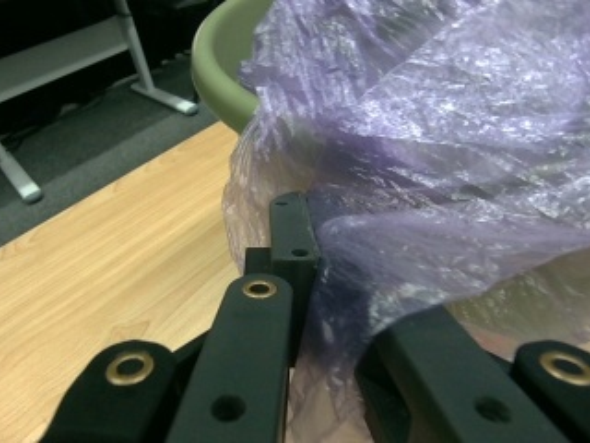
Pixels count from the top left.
Q1. what depth is the spot at pixel (72, 168) at
A rough figure will do.
A1. around 158 centimeters

Q2. Where along the depth axis is the spot at pixel (185, 183), counting from the camera? A rough figure will do.
A2. around 41 centimeters

Q3. How much greater is the camera distance to the spot at pixel (74, 311) than to the spot at pixel (275, 106)? A rough figure will do.
A3. around 19 centimeters

Q4. Checking: how far is the spot at pixel (4, 192) from my camera right now? A rough figure will do.
A4. around 150 centimeters

Q5. i need the depth for the spot at pixel (87, 327)
A rough figure will do.
A5. around 29 centimeters

Q6. Depth reading at the spot at pixel (299, 303)? A rough figure will do.
A6. around 9 centimeters

Q7. Compute the norm of the vector from the spot at pixel (74, 311) to the spot at pixel (275, 106). A rough figure will do.
A7. around 28 centimeters

